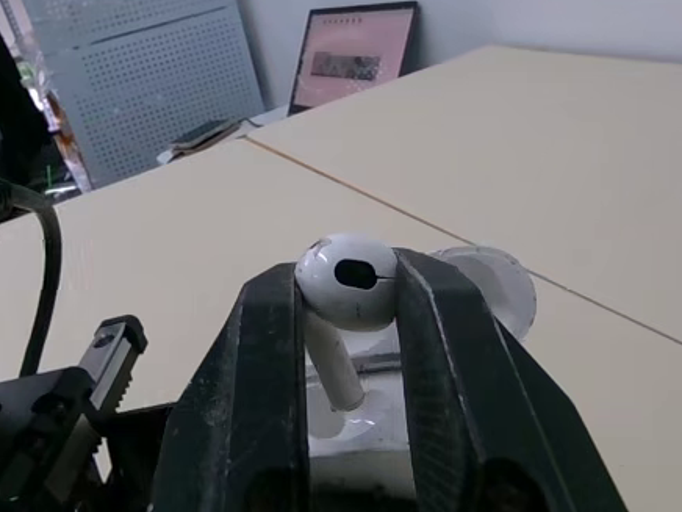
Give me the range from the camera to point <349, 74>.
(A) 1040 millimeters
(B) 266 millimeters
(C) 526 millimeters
A
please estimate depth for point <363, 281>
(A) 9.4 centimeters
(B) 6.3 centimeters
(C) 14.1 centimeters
A
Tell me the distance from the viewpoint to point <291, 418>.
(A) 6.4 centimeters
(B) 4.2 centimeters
A
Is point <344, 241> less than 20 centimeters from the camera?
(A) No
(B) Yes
B
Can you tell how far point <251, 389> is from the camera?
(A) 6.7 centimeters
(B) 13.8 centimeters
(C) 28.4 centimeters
A
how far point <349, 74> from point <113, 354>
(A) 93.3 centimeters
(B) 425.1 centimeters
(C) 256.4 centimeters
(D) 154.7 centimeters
A
